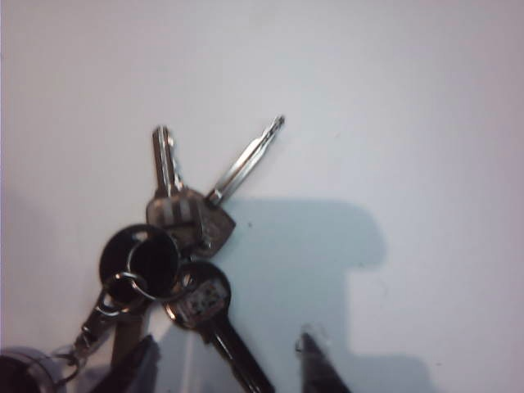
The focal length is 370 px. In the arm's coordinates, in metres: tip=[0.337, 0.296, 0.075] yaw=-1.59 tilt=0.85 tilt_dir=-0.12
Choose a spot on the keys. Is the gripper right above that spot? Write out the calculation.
Keys: pixel (184, 222)
Where the gripper would land: (230, 332)
Offset right in the image: about -0.018 m
Offset up in the image: about 0.037 m
Image right, in the arm's axes = (cos(yaw), sin(yaw)) = (cos(-1.59), sin(-1.59)) = (-0.019, -1.000)
Image up, in the arm's axes = (-sin(yaw), cos(yaw)) = (1.000, -0.019)
Move = offset right * image right + offset up * image up = -0.018 * (-0.019, -1.000) + 0.037 * (1.000, -0.019) = (0.037, 0.017) m
Goal = tip + move = (0.337, 0.296) + (0.037, 0.017) = (0.374, 0.313) m
Distance to move = sqrt(0.037^2 + 0.017^2) = 0.041 m
Lined up (within 0.02 m)? 0.041 >= 0.02, so no
